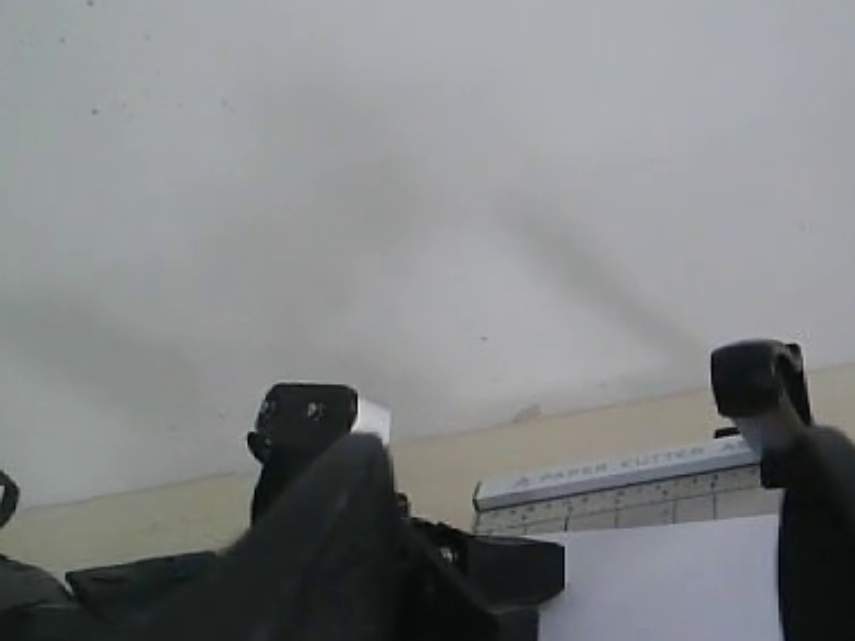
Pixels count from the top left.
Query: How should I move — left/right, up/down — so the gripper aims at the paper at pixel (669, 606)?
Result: Correction is 3.8 cm to the right and 26.7 cm down.
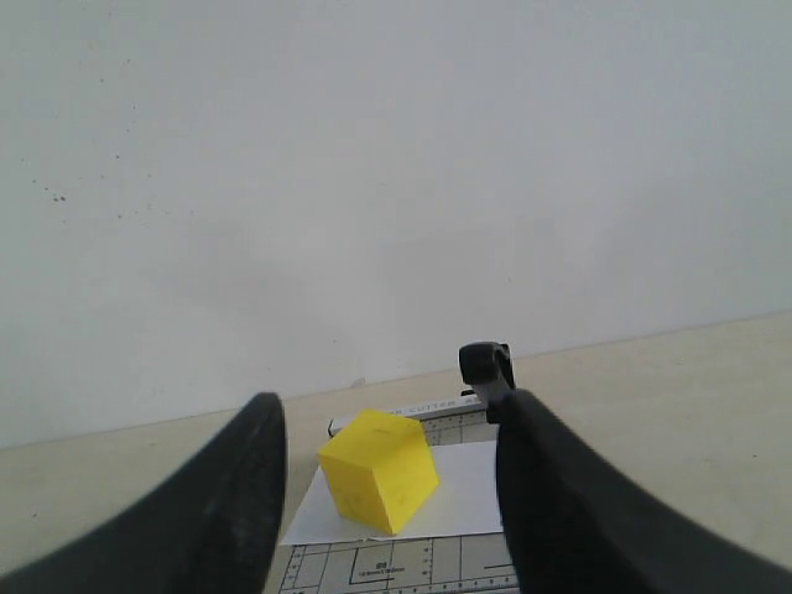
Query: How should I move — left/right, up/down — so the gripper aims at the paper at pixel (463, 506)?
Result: Correction is 5.7 cm to the right and 26.0 cm down.
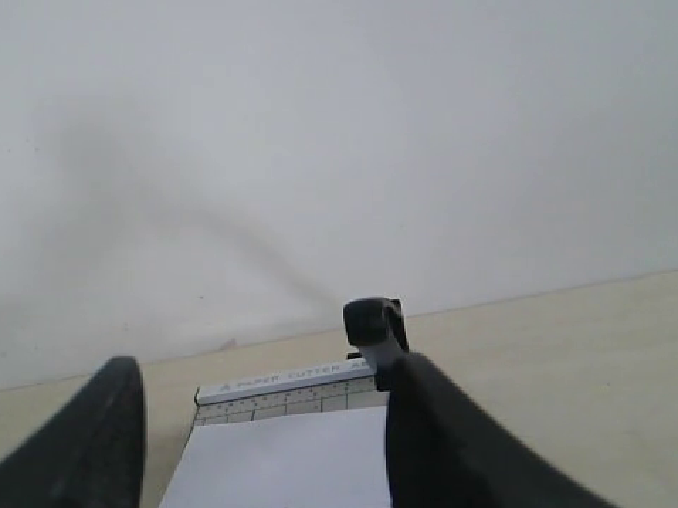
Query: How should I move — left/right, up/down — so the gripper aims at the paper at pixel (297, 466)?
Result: Correction is 2.4 cm to the right and 27.1 cm down.
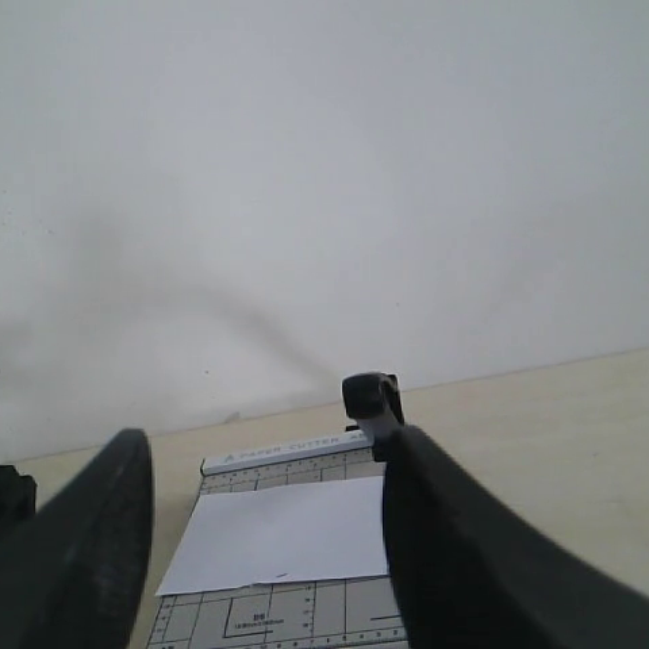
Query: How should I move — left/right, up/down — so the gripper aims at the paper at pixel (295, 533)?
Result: Correction is 2.2 cm to the right and 27.2 cm down.
